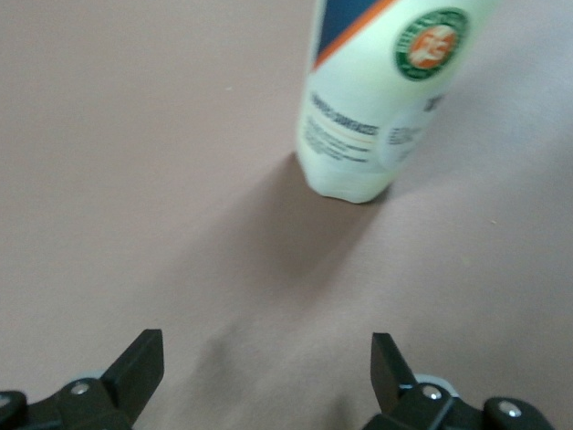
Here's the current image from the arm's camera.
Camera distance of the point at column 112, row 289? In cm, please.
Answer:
19 centimeters.
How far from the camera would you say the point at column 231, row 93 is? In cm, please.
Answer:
28 centimeters.
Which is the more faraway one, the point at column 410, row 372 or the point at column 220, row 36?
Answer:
The point at column 220, row 36.
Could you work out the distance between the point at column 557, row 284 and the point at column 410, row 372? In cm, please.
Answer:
16 centimeters.
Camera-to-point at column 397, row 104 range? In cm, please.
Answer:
16 centimeters.
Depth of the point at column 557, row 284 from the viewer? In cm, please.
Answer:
22 centimeters.
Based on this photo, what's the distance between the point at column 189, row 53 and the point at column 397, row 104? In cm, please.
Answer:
21 centimeters.
